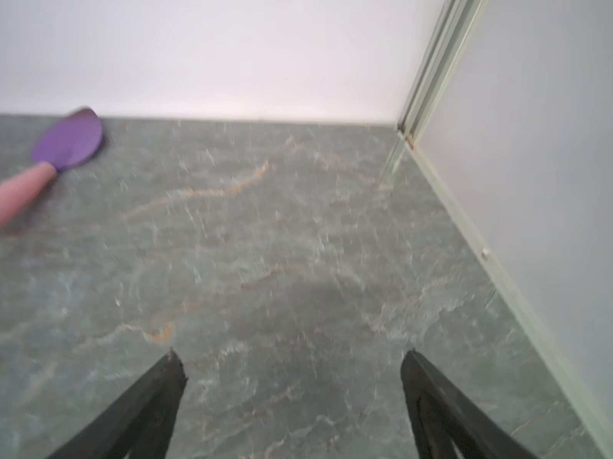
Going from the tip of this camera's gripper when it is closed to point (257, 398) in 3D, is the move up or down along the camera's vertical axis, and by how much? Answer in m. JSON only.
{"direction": "down", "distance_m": 0.061}

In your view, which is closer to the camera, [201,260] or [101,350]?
[101,350]

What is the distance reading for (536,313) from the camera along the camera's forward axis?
0.844ft

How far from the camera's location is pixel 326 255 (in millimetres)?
260

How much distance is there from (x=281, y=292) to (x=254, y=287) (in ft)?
0.079

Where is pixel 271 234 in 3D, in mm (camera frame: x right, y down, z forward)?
(-37, 4, 266)

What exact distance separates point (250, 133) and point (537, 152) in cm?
34.0

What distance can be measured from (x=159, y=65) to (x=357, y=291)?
14.72 inches

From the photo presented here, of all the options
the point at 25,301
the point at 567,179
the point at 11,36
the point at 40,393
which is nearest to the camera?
the point at 40,393

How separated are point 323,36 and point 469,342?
0.373m

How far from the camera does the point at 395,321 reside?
0.228m

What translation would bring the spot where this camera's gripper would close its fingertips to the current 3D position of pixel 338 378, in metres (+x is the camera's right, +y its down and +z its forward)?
(0.028, 0.054, 0.098)

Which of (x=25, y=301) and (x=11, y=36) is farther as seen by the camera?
(x=11, y=36)

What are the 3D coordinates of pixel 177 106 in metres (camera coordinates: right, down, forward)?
(-0.195, -0.174, 0.373)

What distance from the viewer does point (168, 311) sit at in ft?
0.672

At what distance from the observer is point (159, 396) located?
8.2cm

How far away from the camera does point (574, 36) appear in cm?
24.1

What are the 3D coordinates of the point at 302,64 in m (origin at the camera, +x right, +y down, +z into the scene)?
(-0.006, -0.221, 0.365)

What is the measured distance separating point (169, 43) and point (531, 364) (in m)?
0.499

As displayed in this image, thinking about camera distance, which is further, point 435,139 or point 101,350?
point 435,139

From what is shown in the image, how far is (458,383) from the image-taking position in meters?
0.205

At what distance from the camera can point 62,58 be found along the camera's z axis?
12.29 inches

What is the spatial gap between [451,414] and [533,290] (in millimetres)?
266

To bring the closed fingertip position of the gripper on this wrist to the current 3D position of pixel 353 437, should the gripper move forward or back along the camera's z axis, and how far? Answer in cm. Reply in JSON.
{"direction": "forward", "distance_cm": 7.8}

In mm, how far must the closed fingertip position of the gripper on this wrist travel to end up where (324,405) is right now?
110

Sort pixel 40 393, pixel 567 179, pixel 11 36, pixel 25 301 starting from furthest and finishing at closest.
pixel 11 36, pixel 567 179, pixel 25 301, pixel 40 393

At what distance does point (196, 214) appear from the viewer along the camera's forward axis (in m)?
0.269
